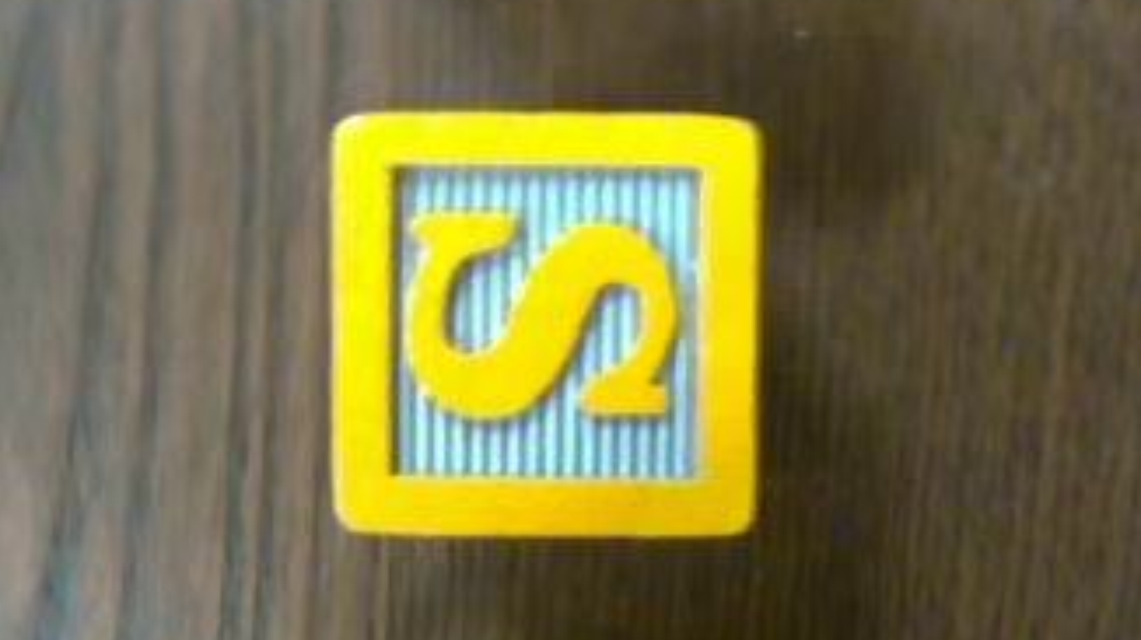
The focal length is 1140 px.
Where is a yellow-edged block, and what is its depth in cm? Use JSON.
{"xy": [540, 232], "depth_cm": 8.1}
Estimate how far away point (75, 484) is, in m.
0.113
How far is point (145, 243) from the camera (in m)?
0.112
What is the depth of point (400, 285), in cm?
8.2
